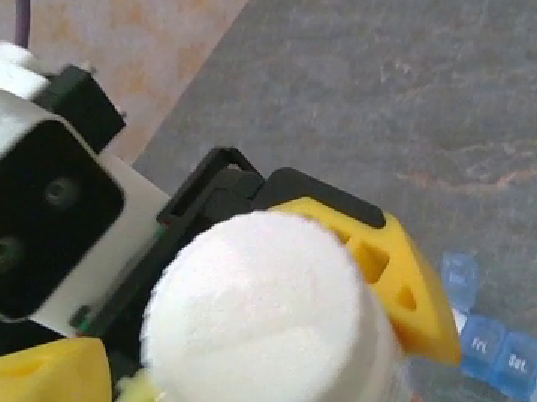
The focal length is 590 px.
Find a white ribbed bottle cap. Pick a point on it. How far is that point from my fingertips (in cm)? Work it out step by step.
Where the fingertips would meet: pixel (342, 367), depth ≈ 9.3 cm
White ribbed bottle cap: pixel (262, 325), depth ≈ 10.1 cm
Forward = object depth - fingertip depth = 10.1 - 9.3 = 0.8 cm
Right of the fingertips ≈ -1.4 cm
Down from the fingertips ≈ -0.4 cm
Straight-line distance = sqrt(forward^2 + right^2 + down^2) = sqrt(0.8^2 + (-1.4)^2 + (-0.4)^2) = 1.7 cm
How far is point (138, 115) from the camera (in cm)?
81.1
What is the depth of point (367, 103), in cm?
58.6
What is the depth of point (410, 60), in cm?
58.1
